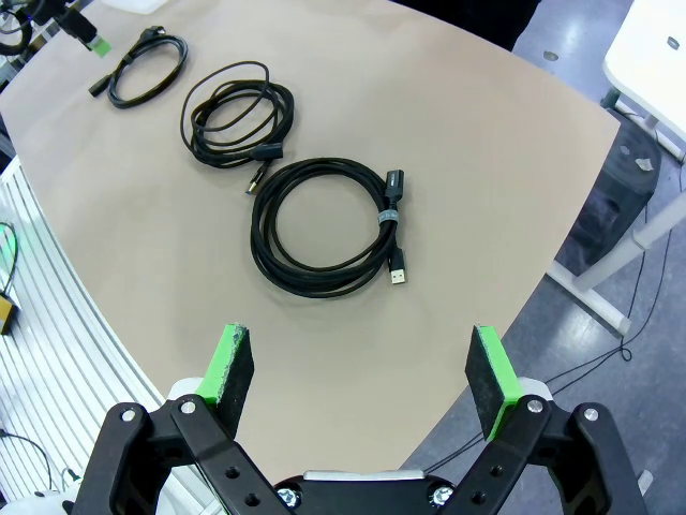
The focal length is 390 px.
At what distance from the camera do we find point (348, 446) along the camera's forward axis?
1.040 ft

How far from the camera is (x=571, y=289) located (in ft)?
3.72

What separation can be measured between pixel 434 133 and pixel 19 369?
2.713 feet

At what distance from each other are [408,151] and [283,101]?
0.554ft

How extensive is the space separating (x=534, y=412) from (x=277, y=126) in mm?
416

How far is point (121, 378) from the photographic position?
51.3cm

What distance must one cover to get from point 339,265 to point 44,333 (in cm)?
60.3

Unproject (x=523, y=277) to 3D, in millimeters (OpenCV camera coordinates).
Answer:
(173, 11, 347)

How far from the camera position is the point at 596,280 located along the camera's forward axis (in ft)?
3.31

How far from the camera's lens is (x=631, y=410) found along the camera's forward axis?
1.00 meters

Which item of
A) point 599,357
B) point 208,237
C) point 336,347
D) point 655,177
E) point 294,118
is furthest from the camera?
point 599,357

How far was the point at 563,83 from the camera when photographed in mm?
419

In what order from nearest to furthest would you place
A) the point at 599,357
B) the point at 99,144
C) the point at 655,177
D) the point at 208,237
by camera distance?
the point at 208,237 → the point at 99,144 → the point at 655,177 → the point at 599,357

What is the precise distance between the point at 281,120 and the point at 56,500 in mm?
513

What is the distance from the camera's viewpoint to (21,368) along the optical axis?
0.54m

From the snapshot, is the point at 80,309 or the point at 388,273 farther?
the point at 80,309

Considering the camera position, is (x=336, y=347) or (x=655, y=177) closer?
(x=336, y=347)

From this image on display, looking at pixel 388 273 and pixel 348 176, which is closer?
pixel 388 273

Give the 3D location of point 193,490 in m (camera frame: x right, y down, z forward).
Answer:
(-0.210, 0.312, 0.446)

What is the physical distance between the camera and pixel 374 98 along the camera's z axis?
0.44 m

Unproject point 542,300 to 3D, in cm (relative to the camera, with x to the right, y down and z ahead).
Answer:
(66.1, 11.6, 117.5)

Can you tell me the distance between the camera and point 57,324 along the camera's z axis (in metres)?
0.56

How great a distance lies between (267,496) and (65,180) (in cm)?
60.5
